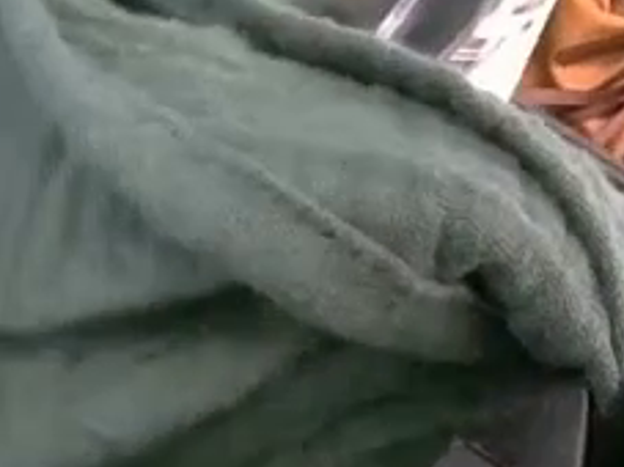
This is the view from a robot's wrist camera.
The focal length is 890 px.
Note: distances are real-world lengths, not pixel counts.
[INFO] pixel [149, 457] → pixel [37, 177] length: 0.038 m
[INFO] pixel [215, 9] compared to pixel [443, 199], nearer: pixel [443, 199]
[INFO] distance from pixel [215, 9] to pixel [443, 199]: 0.045 m
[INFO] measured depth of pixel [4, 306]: 0.117 m
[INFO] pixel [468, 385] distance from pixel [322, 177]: 0.030 m
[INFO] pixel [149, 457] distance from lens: 0.115 m
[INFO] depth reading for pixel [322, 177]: 0.100 m
